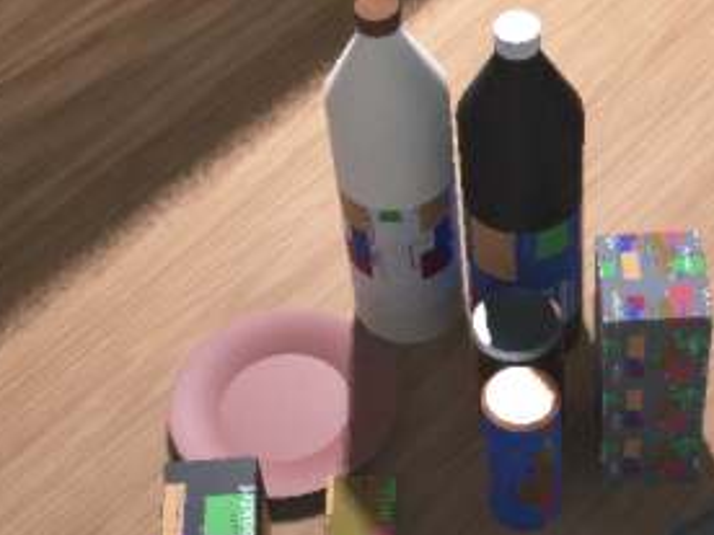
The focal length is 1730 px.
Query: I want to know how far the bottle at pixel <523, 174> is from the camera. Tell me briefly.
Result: The depth of the bottle at pixel <523, 174> is 3.8ft.
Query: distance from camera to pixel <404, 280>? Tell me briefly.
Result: Relative to the camera, pixel <404, 280> sits at a depth of 4.3ft.
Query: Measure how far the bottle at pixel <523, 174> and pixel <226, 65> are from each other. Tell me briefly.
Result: A string stretched from the bottle at pixel <523, 174> to pixel <226, 65> would measure 1.8ft.
